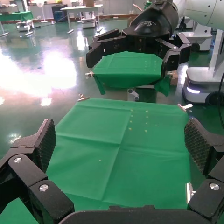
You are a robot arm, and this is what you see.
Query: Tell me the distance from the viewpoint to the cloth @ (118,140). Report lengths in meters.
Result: roughly 0.885 meters
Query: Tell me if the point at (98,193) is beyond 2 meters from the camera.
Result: no
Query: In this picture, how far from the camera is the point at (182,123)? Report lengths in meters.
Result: roughly 0.993 meters
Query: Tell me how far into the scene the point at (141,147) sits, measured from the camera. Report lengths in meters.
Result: roughly 0.847 meters
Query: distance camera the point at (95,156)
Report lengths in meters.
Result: roughly 0.805 meters
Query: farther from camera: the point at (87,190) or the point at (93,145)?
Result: the point at (93,145)
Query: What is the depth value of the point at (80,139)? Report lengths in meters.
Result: roughly 0.887 meters
